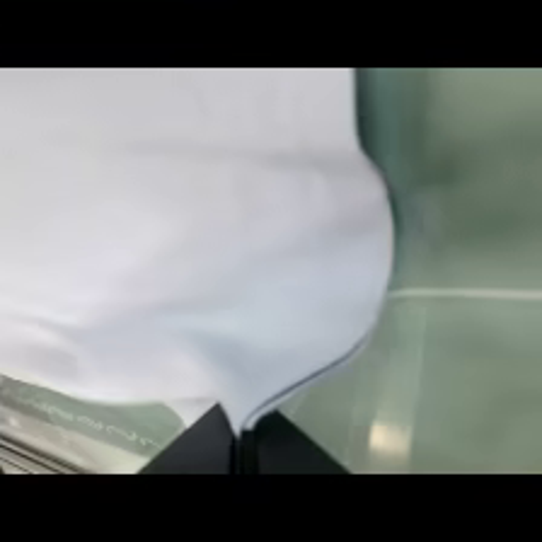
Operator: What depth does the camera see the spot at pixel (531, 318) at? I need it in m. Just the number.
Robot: 0.160
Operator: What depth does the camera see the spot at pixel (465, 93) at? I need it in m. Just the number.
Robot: 0.133
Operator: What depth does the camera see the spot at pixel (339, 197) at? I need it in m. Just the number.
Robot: 0.171
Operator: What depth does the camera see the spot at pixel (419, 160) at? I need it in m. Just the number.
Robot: 0.150
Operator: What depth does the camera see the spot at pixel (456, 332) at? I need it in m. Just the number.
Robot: 0.178
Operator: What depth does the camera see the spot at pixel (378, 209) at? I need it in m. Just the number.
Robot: 0.167
